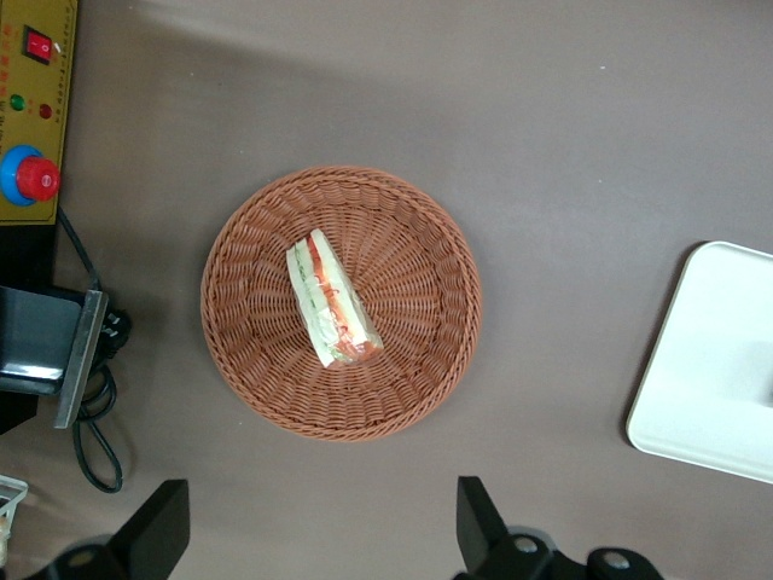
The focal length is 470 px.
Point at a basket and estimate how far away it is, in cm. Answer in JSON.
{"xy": [428, 375], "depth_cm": 52.3}
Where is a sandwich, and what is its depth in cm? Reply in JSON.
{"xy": [329, 300], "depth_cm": 44.3}
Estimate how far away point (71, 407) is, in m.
0.477
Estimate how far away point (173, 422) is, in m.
0.565
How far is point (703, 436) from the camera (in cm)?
57.4
